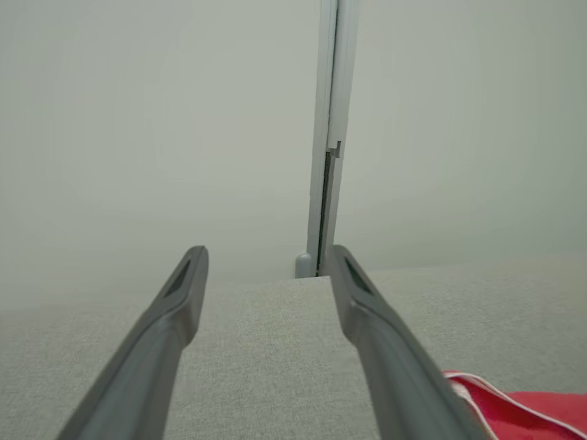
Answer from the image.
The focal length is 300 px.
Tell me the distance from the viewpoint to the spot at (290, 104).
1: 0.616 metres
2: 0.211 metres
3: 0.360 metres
1: 0.616 metres
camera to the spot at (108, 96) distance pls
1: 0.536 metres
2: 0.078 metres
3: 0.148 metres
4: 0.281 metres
1: 0.536 metres
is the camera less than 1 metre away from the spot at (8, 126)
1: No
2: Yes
2: Yes
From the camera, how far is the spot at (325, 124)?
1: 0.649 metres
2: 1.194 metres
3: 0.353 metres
1: 0.649 metres
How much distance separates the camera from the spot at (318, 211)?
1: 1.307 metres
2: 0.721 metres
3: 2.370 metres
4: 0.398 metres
2: 0.721 metres
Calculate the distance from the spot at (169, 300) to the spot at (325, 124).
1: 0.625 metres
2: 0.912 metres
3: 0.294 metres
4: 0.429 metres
1: 0.625 metres
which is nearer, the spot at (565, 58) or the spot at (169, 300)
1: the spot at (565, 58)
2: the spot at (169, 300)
2: the spot at (169, 300)
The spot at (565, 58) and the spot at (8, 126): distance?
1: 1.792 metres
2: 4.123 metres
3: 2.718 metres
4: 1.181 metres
4: 1.181 metres
